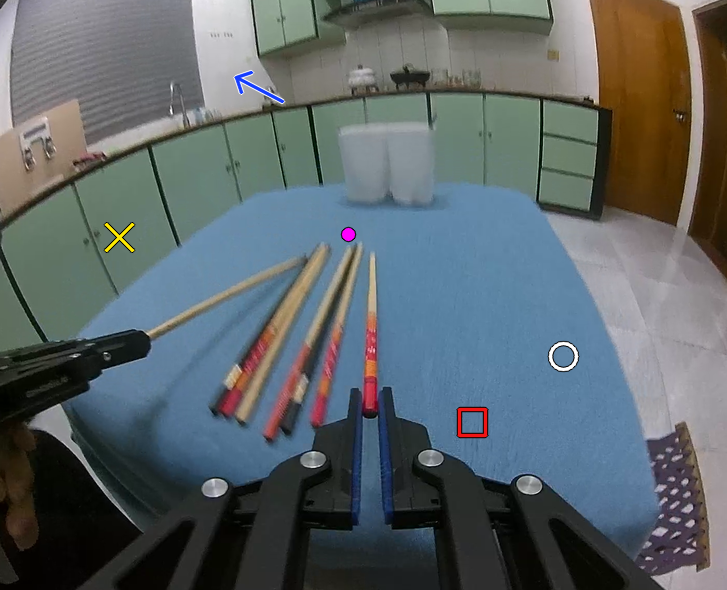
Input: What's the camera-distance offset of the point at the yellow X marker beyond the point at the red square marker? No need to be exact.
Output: 984 mm
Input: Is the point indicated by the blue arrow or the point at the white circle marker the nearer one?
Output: The point at the white circle marker
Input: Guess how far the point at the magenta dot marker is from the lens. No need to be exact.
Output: 401 mm
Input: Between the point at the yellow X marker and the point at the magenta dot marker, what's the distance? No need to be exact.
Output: 1363 mm
